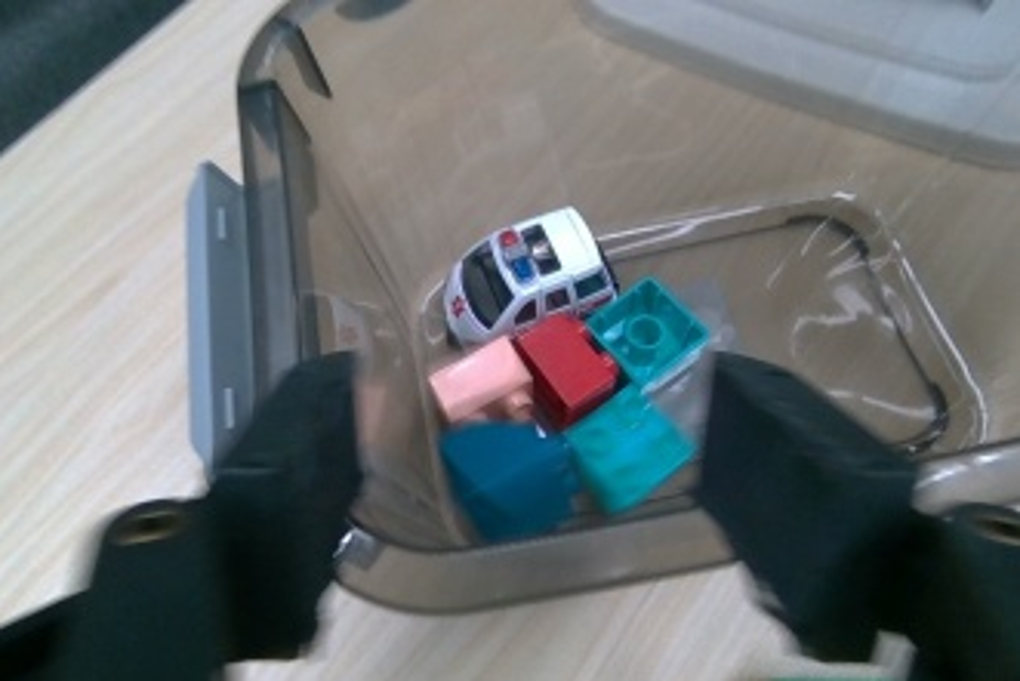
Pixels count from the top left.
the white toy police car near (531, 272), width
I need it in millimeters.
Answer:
approx. 33 millimeters
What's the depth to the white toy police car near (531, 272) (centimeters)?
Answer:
approx. 23.3 centimeters
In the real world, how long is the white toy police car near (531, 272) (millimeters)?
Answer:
approx. 62 millimeters
